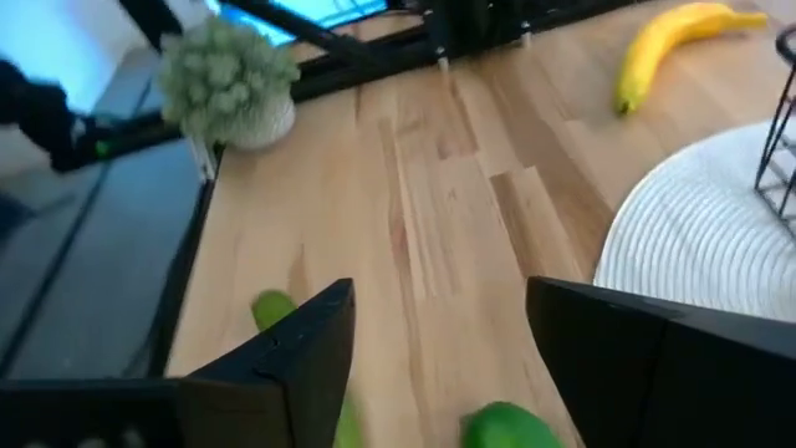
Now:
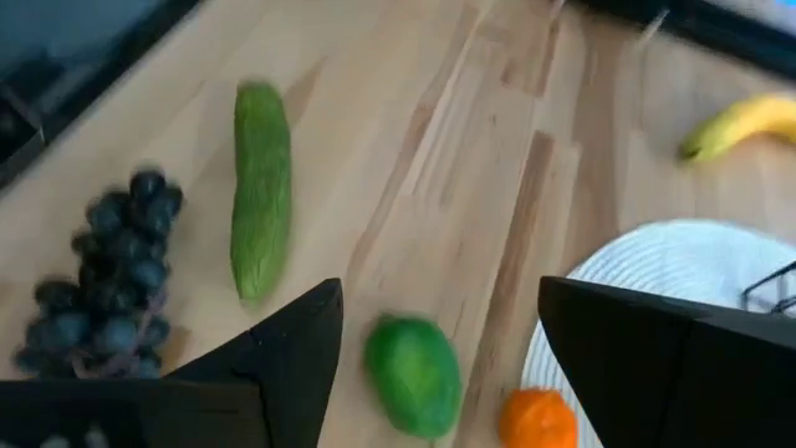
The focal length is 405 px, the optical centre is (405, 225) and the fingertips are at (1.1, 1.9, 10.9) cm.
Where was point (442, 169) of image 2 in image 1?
[438, 261]
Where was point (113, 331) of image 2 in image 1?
out of view
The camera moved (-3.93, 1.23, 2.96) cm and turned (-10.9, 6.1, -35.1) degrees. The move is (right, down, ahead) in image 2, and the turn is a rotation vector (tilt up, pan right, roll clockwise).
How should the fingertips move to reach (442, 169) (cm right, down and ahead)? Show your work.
Same point in image 1: (438, 261)
Lens distortion: small
With the camera's turn undone = (438, 261) rotated by (10.9, -6.1, 35.1) degrees = (394, 188)
Parallax in x = 394 - 442 = -48 px
Pixels from centre = 394 - 405 = -11 px
Depth = (focal length * move right - pixels from centre * move ahead) / parallax = (405 * (-3.93) - (-11) * 2.96) / (-48) = (-1591.65 - (-32.56)) / (-48) = -1559.09 / (-48) = 32.5 cm
Right of the camera = (x - centre x) * depth / focal length = (442 - 405) * 32.5 / 405 = 3.0 cm
Down from the camera = (y - centre y) * depth / focal length = (169 - 225) * 32.5 / 405 = -4.5 cm
Offset = (right, down, depth) - fingertips = (3.0, -4.5, 32.5) - (1.1, 1.9, 10.9) = (1.9, -6.4, 21.6) cm
Between the fingers? no
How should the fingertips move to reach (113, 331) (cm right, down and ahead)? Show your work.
Same point in image 1: out of view, so can't triangulate
Estimated depth ≈ 18.8 cm
Right of the camera ≈ -13.8 cm
Down from the camera ≈ 5.0 cm
Offset = (right, down, depth) - fingertips = (-13.8, 5.0, 18.8) - (1.1, 1.9, 10.9) = (-14.9, 3.1, 7.9) cm
Between the fingers? no
